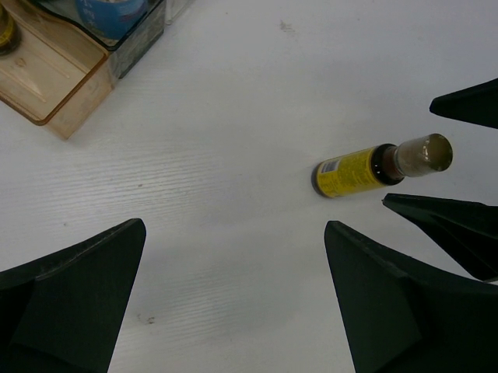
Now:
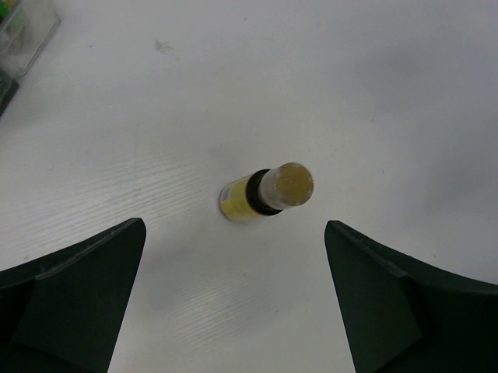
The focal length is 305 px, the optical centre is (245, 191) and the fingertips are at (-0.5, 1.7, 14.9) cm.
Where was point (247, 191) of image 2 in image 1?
[372, 161]
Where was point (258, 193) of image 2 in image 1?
[394, 161]
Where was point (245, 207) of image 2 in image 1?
[360, 177]
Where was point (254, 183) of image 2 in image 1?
[382, 154]
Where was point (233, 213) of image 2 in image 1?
[335, 184]
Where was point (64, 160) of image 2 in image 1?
[187, 106]
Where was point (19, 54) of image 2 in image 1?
[173, 6]
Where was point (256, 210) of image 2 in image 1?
[378, 178]
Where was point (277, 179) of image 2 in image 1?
[427, 144]
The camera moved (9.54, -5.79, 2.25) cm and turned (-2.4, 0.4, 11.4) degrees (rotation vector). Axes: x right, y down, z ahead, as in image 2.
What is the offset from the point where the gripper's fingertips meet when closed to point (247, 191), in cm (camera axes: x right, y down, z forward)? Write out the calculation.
In image 1: (372, 161)
Lens distortion: small
Corrected for the turn = (372, 161) rotated by (2.4, -0.4, -11.4) degrees = (361, 124)
Disparity in x = 361 − 247 = 114 px
Pixels from centre = 361 − 245 = 116 px
Depth = (focal length × move right − pixels from centre × move ahead) / disparity = (305 × 9.54 − 116 × 2.25) / 114 = (2909.7 − 261) / 114 = 2648.7 / 114 = 23.2 cm
Right of the camera = (x − centre x) × depth / focal length = (247 − 245) × 23.2 / 305 = 0.2 cm
Down from the camera = (y − centre y) × depth / focal length = (191 − 191) × 23.2 / 305 = 0.0 cm
Offset = (right, down, depth) − fingertips = (0.2, 0.0, 23.2) − (-0.5, 1.7, 14.9) = (0.7, -1.7, 8.3) cm
If I closed now, would that point be between the fingertips? no
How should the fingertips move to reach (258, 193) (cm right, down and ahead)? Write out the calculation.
In image 1: (394, 161)
Lens distortion: small
Corrected for the turn = (394, 161) rotated by (2.4, -0.4, -11.4) degrees = (382, 119)
Disparity in x = 382 − 258 = 124 px
Pixels from centre = 382 − 245 = 137 px
Depth = (focal length × move right − pixels from centre × move ahead) / disparity = (305 × 9.54 − 137 × 2.25) / 124 = (2909.7 − 308.25) / 124 = 2601.45 / 124 = 21.0 cm
Right of the camera = (x − centre x) × depth / focal length = (258 − 245) × 21.0 / 305 = 0.9 cm
Down from the camera = (y − centre y) × depth / focal length = (193 − 191) × 21.0 / 305 = 0.1 cm
Offset = (right, down, depth) − fingertips = (0.9, 0.1, 21.0) − (-0.5, 1.7, 14.9) = (1.4, -1.6, 6.1) cm
If I closed now, would that point be between the fingertips? no
